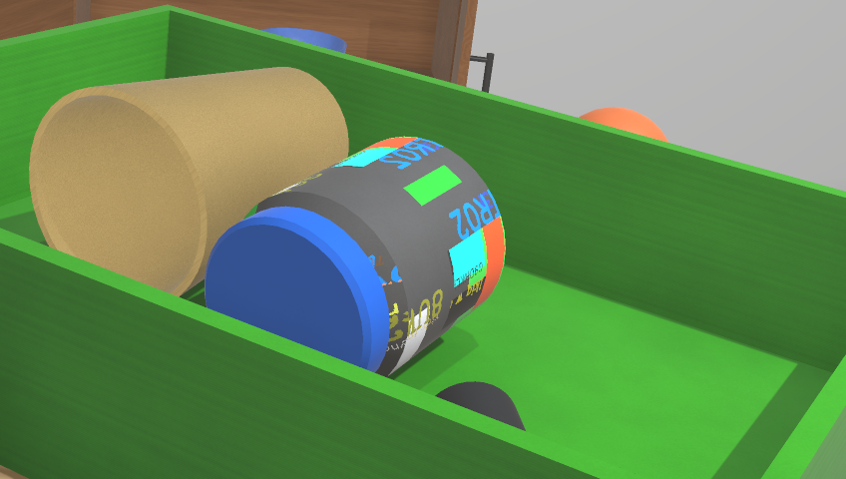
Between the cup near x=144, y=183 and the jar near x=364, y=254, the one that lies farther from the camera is the cup.
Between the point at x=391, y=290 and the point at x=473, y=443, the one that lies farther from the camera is the point at x=391, y=290.
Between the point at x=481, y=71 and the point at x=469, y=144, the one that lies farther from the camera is the point at x=481, y=71.
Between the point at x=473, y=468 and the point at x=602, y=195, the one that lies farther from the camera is the point at x=602, y=195.
